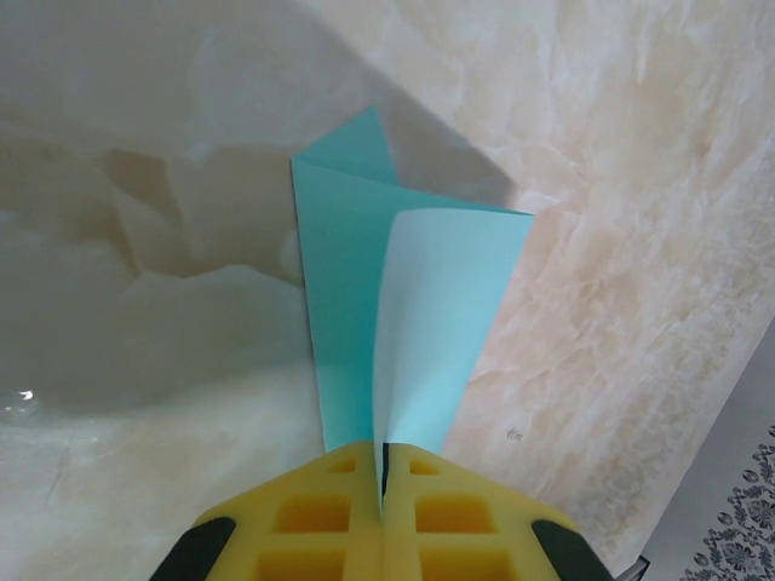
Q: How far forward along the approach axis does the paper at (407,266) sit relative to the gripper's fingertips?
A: 3.9 cm
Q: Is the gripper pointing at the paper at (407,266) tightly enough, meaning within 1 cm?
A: no
